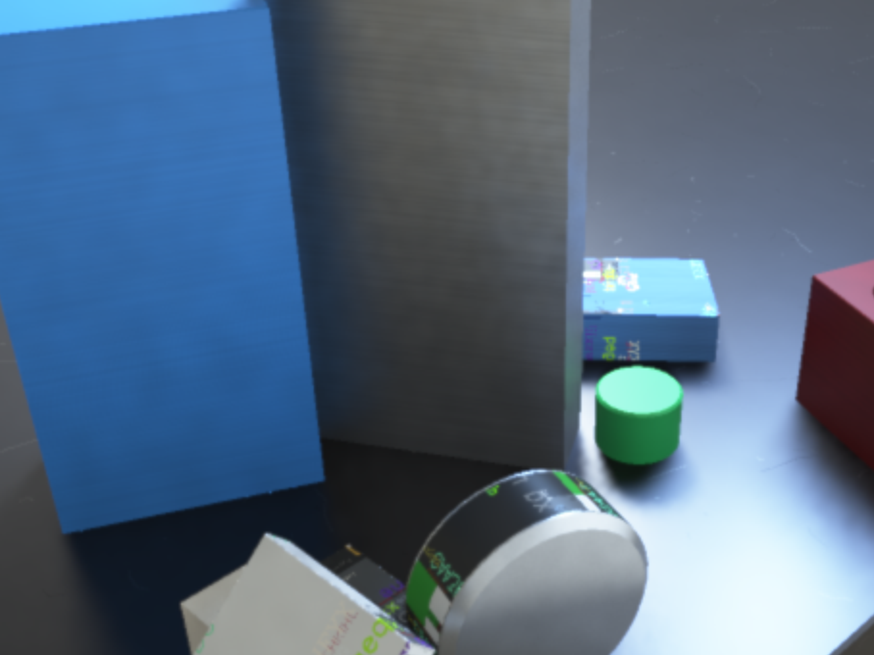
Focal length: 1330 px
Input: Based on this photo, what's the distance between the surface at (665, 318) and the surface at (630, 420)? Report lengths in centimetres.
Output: 9.0 centimetres
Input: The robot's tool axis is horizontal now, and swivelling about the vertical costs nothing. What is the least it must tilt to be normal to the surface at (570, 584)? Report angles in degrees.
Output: 0°
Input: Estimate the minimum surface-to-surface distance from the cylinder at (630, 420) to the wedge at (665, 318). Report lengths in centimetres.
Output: 4.9 centimetres
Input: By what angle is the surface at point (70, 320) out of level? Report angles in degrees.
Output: 90°
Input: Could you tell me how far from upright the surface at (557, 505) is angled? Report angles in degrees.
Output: 80°
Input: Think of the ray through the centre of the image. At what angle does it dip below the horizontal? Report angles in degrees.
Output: 32°
